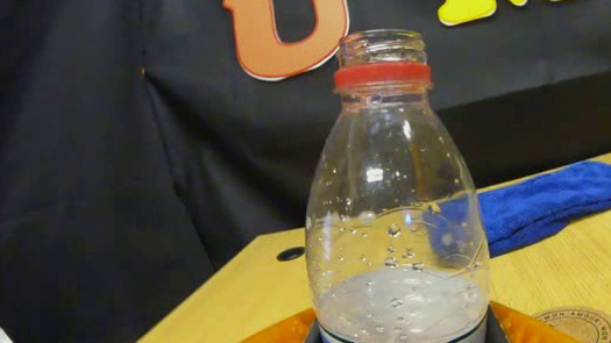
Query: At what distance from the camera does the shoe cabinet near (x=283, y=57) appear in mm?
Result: not in this picture
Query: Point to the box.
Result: box not visible
Query: Where in the image can you see the coaster?
Result: (x=580, y=328)
